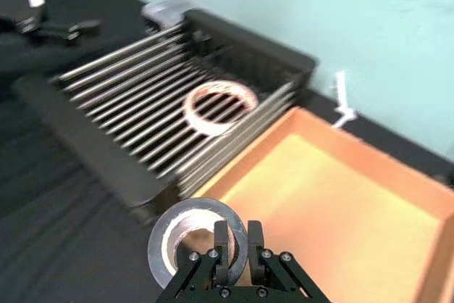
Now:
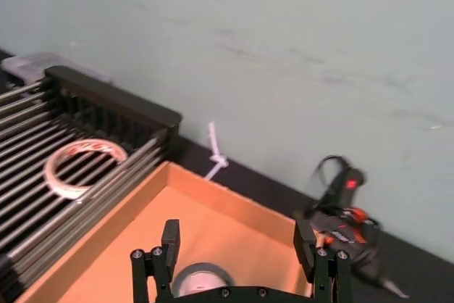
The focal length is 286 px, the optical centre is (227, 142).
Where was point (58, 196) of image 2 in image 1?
[195, 131]
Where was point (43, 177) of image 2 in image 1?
[182, 112]
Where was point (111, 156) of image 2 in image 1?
[240, 99]
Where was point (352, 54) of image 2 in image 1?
out of view
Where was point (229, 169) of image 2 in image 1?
[358, 122]
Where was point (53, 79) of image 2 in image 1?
[191, 21]
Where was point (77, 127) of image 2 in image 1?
[208, 70]
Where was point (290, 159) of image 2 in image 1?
[437, 116]
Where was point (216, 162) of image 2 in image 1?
[342, 115]
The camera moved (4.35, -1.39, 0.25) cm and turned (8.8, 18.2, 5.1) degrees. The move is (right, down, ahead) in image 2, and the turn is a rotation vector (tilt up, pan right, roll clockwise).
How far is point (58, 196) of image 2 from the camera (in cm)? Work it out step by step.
In image 1: (195, 131)
Lens distortion: small
Corrected for the turn = (195, 131) rotated by (-8.8, -18.2, -5.1) degrees = (97, 184)
Disparity in x = 97 - 58 = 39 px
Pixels from centre = 97 - 227 = -130 px
Depth = (focal length * move right - pixels from centre * move ahead) / disparity = (286 * 4.35 - (-130) * 0.25) / 39 = (1244.1 - (-32.5)) / 39 = 1276.6 / 39 = 32.7 cm
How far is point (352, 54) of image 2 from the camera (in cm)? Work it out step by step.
In image 1: out of view, so can't triangulate
Estimated depth ~ 30.0 cm
